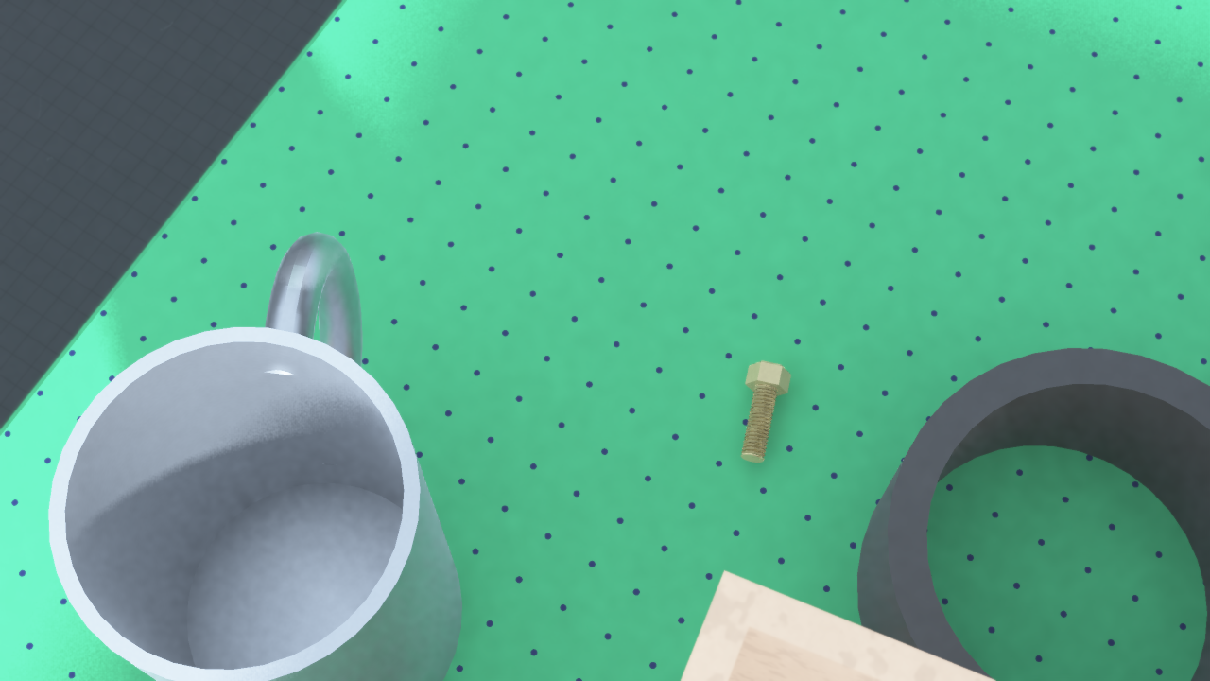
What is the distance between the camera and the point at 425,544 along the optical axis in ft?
1.104

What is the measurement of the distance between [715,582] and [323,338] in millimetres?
111

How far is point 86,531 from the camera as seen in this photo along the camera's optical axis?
33.5 centimetres

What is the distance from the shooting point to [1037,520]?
1.408ft

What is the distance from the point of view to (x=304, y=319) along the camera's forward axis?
35.1 cm

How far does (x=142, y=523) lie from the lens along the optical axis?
0.372 meters

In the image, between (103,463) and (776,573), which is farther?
(776,573)

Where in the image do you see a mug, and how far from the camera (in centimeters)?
(258,504), 42.6 centimeters

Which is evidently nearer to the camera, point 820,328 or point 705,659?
point 705,659

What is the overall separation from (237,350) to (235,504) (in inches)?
3.58

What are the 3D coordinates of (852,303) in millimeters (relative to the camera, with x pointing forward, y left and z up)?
(449, -64, 10)

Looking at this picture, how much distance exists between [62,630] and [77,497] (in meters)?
0.103

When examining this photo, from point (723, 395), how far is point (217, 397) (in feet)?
0.447

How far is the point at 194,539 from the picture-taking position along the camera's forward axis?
41.0cm

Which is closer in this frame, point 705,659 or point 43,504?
point 705,659

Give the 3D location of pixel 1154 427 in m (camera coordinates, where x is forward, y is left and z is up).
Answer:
(0.403, -0.127, -0.020)

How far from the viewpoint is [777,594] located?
0.200 meters

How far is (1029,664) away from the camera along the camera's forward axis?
41.7cm
